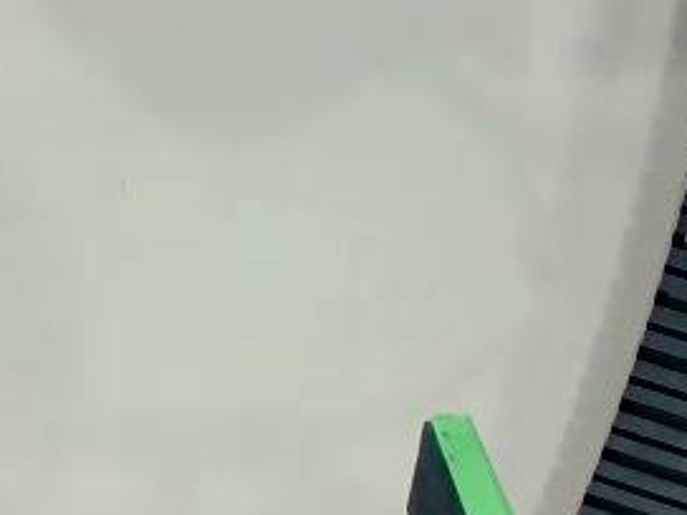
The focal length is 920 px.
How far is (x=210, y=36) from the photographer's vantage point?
277 mm

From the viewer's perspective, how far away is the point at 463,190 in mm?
262

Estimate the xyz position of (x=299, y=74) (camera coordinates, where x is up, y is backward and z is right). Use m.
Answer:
(0.055, -0.269, -0.013)

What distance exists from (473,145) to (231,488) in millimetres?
159

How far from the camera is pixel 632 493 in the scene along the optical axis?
0.248 metres

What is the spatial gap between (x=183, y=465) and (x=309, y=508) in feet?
0.174

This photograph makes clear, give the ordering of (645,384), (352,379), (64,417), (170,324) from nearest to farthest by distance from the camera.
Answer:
(645,384) → (352,379) → (170,324) → (64,417)

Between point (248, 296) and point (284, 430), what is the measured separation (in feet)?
0.164

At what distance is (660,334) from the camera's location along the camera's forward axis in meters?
0.232

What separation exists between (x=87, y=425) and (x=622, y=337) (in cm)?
21.0

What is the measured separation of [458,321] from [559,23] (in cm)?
9.3

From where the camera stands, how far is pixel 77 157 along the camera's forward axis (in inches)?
12.24

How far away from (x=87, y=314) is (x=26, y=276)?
3.1 cm

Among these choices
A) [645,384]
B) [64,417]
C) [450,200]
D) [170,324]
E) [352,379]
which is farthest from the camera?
[64,417]

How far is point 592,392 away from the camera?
0.869 ft

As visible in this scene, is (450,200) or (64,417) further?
(64,417)

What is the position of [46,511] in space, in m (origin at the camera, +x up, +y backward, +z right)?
(-0.115, -0.376, -0.128)

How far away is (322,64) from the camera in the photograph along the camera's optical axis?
266 mm

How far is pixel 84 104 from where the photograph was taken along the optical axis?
303mm

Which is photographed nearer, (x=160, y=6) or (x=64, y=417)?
(x=160, y=6)

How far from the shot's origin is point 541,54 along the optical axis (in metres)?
0.241

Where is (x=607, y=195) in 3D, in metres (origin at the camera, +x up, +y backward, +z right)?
(0.016, -0.246, 0.074)

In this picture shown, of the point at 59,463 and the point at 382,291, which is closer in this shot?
the point at 382,291
